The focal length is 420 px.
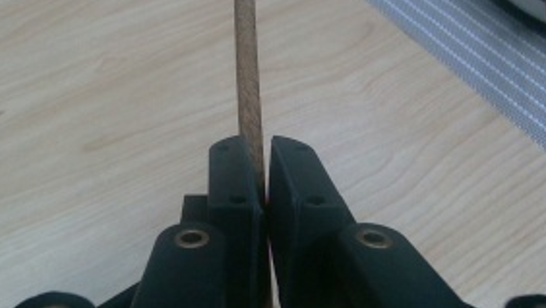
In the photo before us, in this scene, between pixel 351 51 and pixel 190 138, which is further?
pixel 351 51

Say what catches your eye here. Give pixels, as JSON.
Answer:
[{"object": "chopstick", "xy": [246, 43]}]

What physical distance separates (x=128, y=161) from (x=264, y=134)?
8.0cm

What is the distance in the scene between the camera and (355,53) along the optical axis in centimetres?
29.3

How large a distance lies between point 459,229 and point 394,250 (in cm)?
17.4

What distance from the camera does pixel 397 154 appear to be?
0.821 ft

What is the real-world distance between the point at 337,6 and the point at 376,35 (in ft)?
0.126

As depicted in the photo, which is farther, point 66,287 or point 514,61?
point 514,61

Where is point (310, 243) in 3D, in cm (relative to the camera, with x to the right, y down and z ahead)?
(0.7, 1.7, 8.0)

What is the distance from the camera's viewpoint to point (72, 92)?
0.254 meters

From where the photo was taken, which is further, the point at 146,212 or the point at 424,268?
the point at 146,212

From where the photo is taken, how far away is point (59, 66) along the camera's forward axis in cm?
26.6

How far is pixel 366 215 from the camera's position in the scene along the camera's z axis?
0.226m

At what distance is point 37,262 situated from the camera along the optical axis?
19.4cm

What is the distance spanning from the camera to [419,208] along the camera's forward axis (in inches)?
9.15

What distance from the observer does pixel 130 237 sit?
0.677 ft

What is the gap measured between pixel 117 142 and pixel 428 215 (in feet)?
0.578

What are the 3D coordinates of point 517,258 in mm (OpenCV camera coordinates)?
(119, 52, 222)
